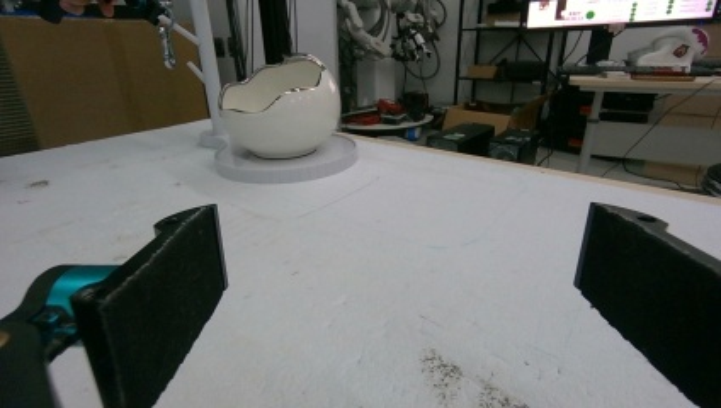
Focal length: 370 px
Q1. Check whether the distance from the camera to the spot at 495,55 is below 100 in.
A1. No.

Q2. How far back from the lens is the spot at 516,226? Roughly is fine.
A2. Approximately 11 in.

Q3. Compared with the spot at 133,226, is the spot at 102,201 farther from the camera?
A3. Yes.

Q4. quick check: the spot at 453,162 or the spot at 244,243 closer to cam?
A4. The spot at 244,243.

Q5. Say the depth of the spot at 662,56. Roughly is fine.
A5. Approximately 51 in.

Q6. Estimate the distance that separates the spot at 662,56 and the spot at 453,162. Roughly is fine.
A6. Approximately 55 in.

